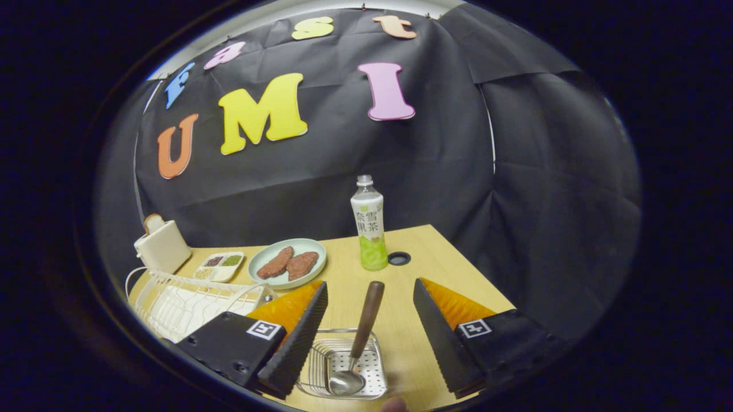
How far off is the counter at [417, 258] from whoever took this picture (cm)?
39.7 cm.
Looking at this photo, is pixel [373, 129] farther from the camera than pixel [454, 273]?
Yes.
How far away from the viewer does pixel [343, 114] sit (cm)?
54.1 cm.
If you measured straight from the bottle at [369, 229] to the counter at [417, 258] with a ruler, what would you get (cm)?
14.8 cm.
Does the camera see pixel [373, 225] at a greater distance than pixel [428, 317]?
Yes.
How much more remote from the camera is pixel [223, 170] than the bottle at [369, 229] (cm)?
16.0 cm.
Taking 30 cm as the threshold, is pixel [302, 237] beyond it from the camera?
Yes.
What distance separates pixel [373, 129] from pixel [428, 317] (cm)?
61.8 cm.
